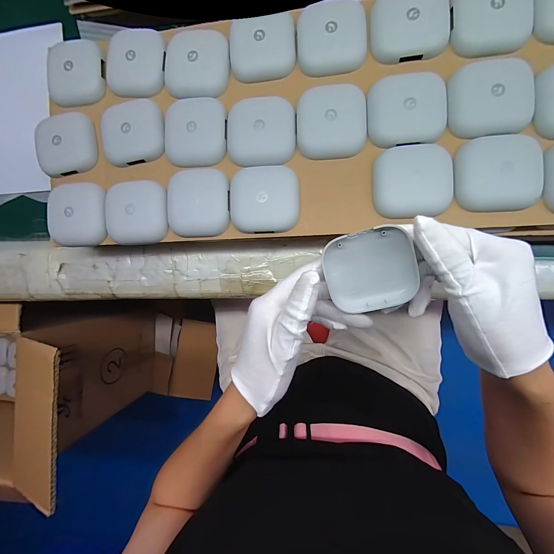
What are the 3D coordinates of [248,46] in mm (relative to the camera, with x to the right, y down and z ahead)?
(-28, -222, 256)

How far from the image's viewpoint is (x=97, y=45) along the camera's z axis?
0.927ft

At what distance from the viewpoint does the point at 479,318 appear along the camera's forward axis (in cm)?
17.4

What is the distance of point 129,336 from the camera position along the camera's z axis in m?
0.64

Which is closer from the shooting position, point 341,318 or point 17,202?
point 341,318

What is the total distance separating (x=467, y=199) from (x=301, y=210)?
14.7 cm

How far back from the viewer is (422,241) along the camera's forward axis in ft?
0.58

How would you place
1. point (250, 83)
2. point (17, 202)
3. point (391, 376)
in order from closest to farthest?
point (250, 83) < point (17, 202) < point (391, 376)

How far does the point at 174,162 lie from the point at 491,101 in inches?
11.46

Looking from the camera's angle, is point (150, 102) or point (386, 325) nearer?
point (150, 102)

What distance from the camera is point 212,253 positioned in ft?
1.03

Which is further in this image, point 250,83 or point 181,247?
point 181,247

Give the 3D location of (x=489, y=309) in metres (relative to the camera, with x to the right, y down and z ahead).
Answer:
(0.137, 0.021, 0.172)

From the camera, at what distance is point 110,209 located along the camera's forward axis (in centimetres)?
27.3

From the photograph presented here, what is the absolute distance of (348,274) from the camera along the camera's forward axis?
0.22 metres

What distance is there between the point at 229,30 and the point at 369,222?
23.2 centimetres

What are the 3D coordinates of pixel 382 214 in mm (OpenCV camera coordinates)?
(98, -58, 246)

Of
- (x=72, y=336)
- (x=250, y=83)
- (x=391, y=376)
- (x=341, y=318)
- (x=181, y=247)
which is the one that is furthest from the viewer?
(x=72, y=336)

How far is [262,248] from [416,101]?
198mm

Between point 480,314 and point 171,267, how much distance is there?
0.30 m

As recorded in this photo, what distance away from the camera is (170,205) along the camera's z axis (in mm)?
269

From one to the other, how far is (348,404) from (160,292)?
324 millimetres

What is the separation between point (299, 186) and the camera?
0.846 feet
